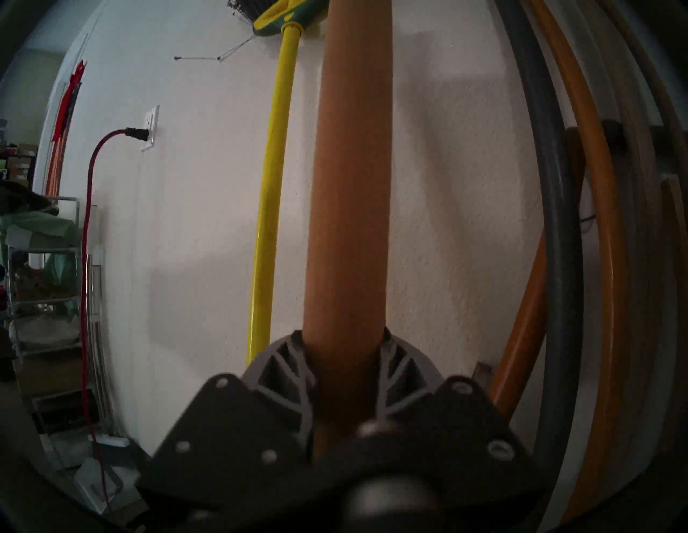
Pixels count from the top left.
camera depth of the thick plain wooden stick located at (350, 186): 8.8 cm
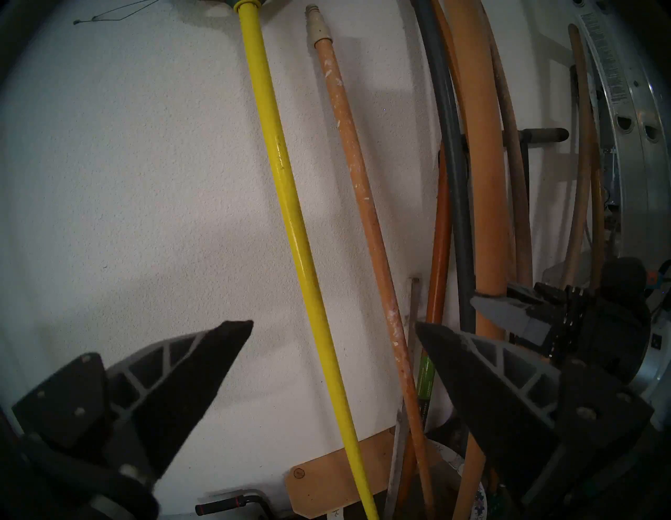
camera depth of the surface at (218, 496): 52.3 cm
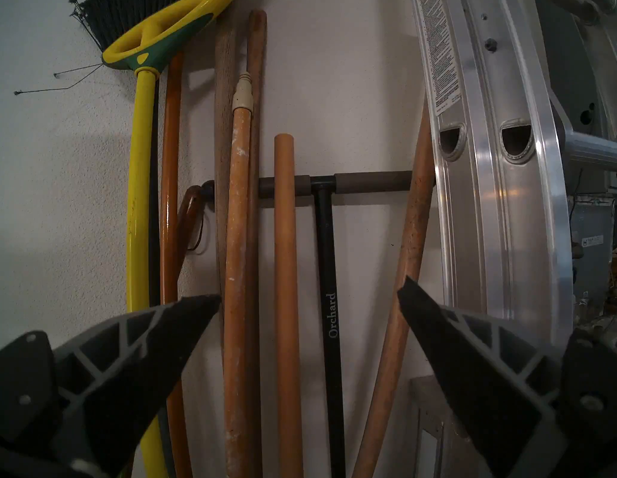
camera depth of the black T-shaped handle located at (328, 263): 51.2 cm
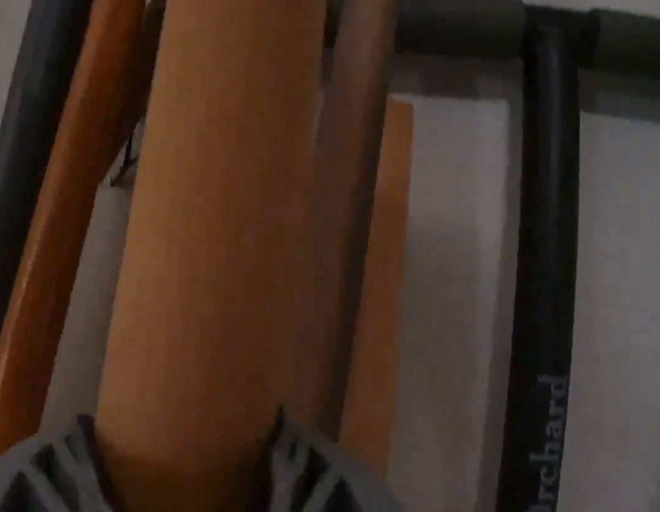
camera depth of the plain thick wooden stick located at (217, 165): 9.6 cm
